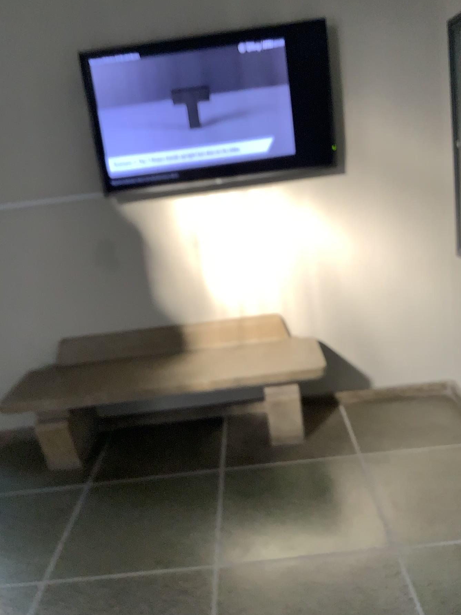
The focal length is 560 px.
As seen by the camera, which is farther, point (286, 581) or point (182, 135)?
point (182, 135)

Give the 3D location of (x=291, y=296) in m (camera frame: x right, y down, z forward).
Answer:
(0.36, -0.06, 3.25)

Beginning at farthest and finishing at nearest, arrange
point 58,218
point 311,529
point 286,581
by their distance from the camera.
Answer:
point 58,218, point 311,529, point 286,581

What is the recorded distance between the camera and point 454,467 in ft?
8.54

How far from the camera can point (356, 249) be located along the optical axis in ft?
10.4

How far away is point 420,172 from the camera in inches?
120

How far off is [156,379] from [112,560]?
3.00 feet

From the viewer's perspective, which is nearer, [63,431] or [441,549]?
[441,549]

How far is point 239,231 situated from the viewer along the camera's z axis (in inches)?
124

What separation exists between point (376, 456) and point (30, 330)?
2.10 meters

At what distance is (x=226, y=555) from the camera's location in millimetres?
2218

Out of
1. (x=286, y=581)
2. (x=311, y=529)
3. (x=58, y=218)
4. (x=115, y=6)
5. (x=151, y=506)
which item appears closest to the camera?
(x=286, y=581)

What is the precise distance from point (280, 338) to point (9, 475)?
170 centimetres

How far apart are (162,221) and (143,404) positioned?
3.38 ft

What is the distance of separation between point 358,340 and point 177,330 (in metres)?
1.08

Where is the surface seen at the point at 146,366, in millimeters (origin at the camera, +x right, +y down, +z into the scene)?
(-473, 331, 3146)

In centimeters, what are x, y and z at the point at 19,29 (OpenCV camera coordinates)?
(-110, -144, 289)

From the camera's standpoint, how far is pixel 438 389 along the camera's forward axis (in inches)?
131

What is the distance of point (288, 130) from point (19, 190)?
1.53m

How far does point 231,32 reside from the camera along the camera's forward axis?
2.87 metres

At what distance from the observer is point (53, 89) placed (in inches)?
117

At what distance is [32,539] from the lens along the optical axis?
2.48 meters

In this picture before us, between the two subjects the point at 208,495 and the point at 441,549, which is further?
the point at 208,495
